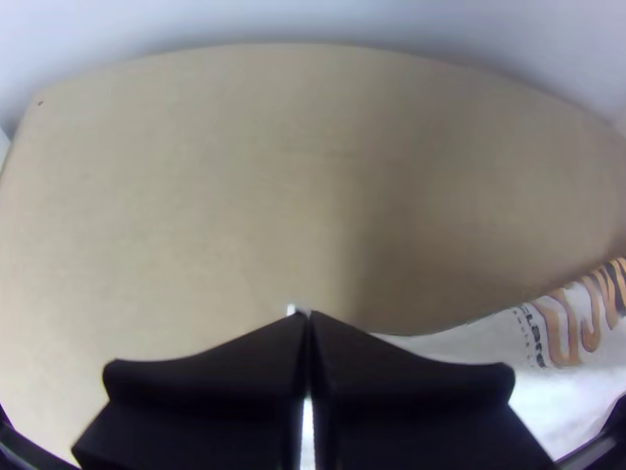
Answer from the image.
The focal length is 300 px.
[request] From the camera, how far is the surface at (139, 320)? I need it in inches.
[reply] Roughly 5.7 in.
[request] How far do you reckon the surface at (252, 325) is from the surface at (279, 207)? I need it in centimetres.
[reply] Roughly 7.2 cm.
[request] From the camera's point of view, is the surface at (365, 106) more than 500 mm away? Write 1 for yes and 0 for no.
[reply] 0
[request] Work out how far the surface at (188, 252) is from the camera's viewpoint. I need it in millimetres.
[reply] Roughly 163 mm.
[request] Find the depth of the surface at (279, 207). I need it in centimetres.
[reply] Roughly 18.0 cm.
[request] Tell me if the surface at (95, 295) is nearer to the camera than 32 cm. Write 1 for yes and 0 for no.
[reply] 1
